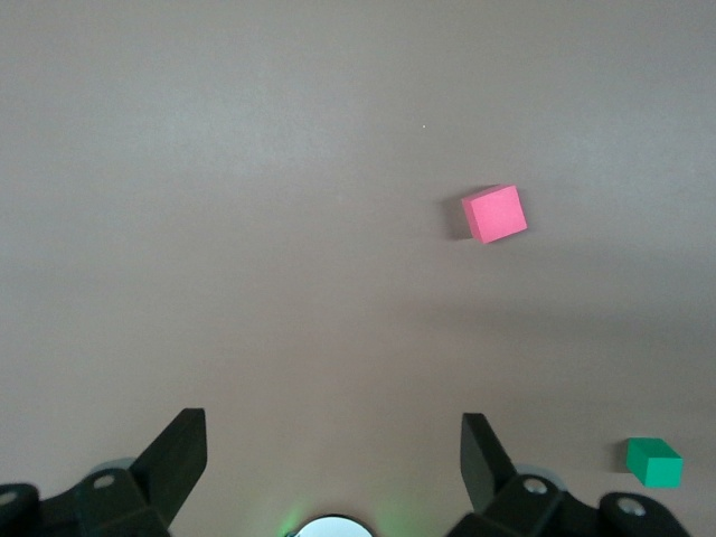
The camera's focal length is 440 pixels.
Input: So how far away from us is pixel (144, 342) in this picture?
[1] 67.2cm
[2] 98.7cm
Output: [1] 67.2cm
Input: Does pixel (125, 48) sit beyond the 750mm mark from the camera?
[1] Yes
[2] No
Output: [2] No
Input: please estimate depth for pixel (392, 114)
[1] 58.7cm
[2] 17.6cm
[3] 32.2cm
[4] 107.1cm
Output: [1] 58.7cm
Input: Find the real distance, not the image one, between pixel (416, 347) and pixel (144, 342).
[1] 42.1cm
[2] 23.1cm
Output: [1] 42.1cm
